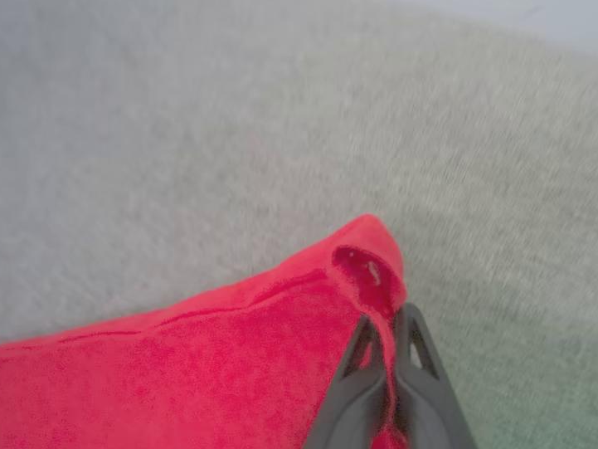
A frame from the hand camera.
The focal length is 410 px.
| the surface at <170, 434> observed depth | 0.128 metres. |
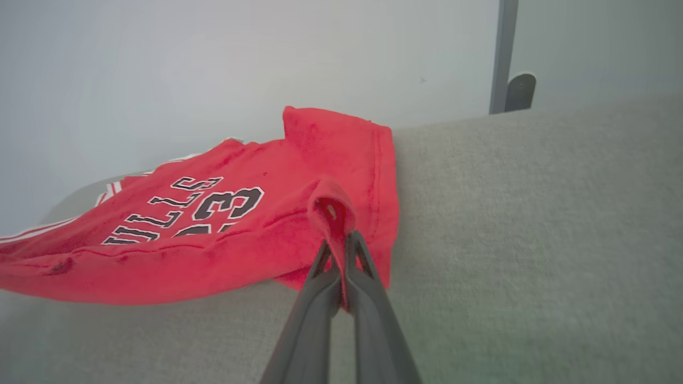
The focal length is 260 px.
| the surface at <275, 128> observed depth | 0.523 metres. |
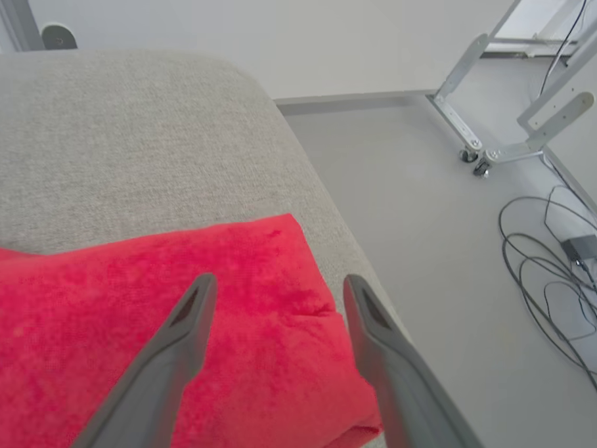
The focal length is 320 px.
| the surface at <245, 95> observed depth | 0.315 metres. |
